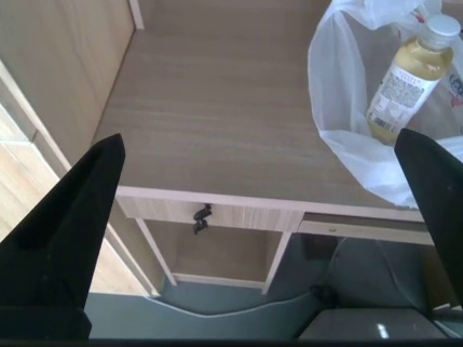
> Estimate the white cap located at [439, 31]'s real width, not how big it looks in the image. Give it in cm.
About 3.2 centimetres.
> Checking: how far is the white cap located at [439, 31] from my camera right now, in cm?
About 38.0 centimetres.
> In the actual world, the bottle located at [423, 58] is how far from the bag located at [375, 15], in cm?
About 14.9 centimetres.
